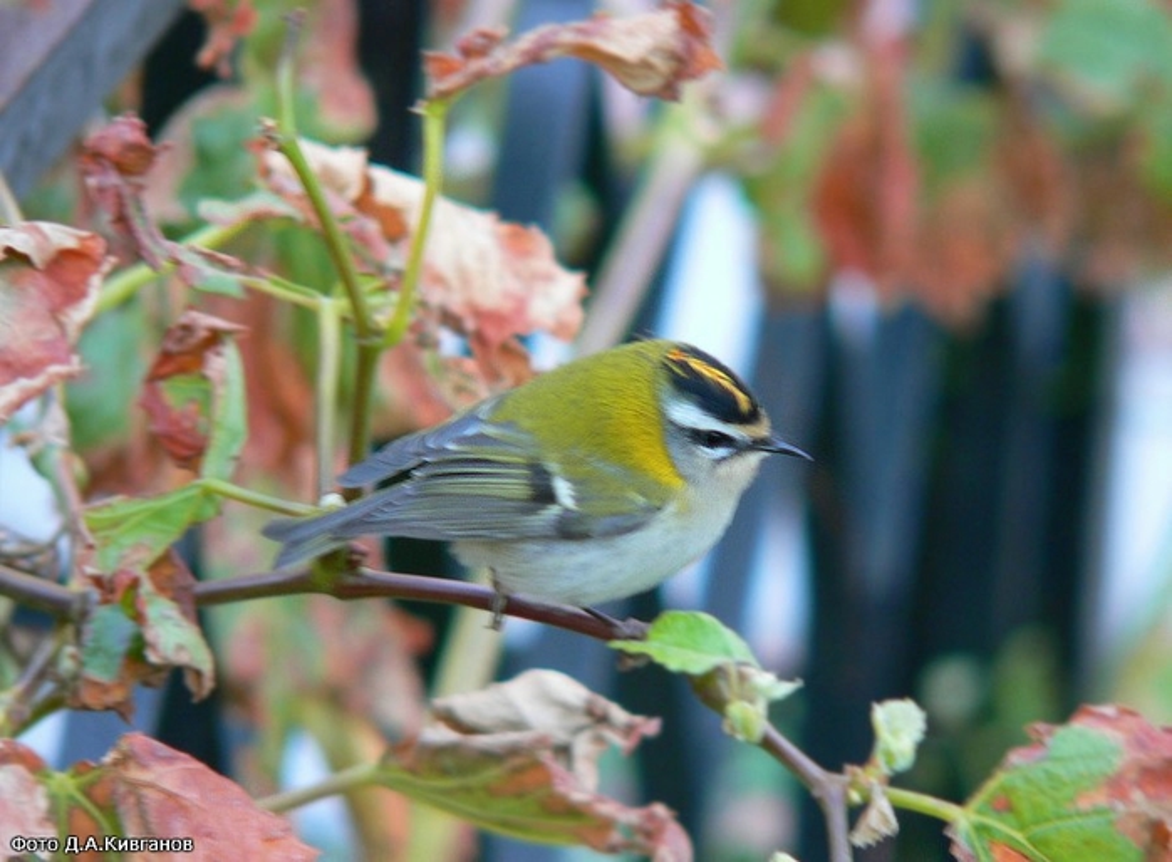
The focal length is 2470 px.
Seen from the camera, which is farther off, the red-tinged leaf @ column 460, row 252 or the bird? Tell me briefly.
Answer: Probably the bird.
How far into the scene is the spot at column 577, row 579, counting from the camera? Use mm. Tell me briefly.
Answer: About 455 mm.
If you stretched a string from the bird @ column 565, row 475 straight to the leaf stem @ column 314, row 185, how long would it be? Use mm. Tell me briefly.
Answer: It comes to 143 mm.
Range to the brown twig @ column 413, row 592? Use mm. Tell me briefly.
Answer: It's 339 mm away.
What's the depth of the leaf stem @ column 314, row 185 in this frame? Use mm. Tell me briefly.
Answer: 342 mm.
